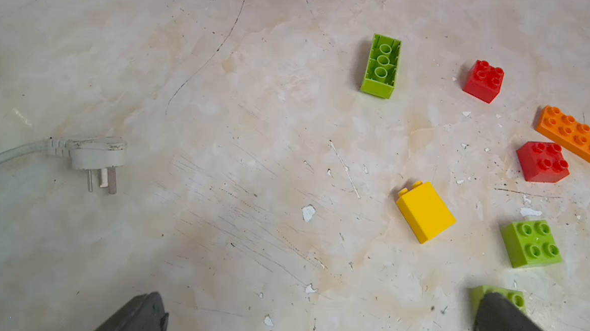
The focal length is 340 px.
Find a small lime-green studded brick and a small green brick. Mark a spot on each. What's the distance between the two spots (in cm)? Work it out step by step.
Small lime-green studded brick: pixel (527, 237), depth ~ 27.7 cm
Small green brick: pixel (385, 48), depth ~ 36.6 cm
Difference in the image plane ~ 19.0 cm
Depth difference = 36.6 - 27.7 = 8.9 cm
Distance = sqrt(difference in the image plane**2 + depth difference**2) = sqrt(19.0**2 + 8.9**2) = 21.0 cm
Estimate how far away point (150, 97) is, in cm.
32.4
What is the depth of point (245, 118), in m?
0.324
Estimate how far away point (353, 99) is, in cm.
35.2
